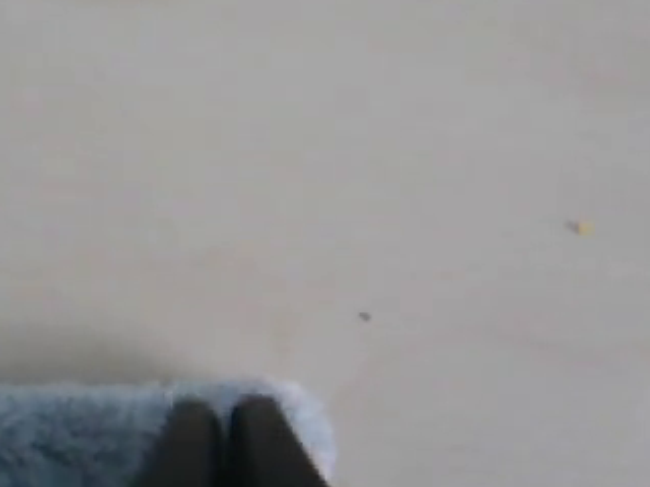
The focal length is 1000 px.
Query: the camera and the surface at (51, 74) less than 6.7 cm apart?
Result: No.
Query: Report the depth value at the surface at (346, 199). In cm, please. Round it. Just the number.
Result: 15
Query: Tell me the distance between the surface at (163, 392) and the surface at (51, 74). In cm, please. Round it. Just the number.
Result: 5
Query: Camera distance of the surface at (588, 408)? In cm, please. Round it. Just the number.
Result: 15
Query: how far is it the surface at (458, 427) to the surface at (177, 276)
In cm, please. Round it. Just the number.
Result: 5
